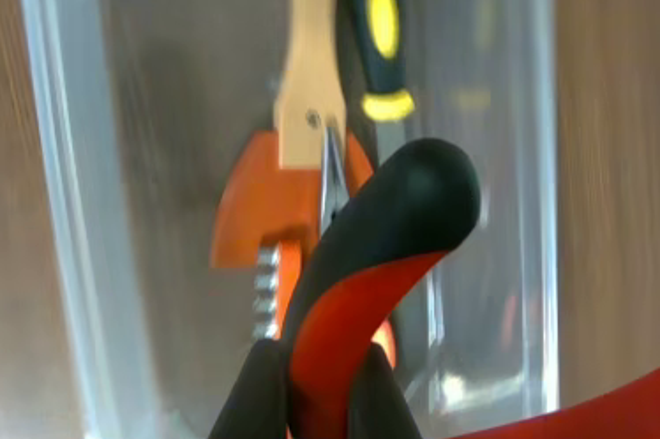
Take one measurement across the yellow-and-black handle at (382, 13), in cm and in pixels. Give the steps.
Physical size ≈ 2.4 cm
Endpoints: (352, 17), (400, 12)
Apparent size = √((400 - 352)² + (17 - 12)²) = 48 px
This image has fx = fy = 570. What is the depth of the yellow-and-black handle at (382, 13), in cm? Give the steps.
Depth = focal length · physical size / apparent size = 570 · 2.4 / 48 = 28.5 cm
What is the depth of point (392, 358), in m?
0.329
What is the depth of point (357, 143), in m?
0.296
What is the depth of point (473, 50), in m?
0.325
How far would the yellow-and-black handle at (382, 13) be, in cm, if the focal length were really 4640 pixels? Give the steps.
Depth = focal length · physical size / apparent size = 4640 · 2.4 / 48 = 232.0 cm
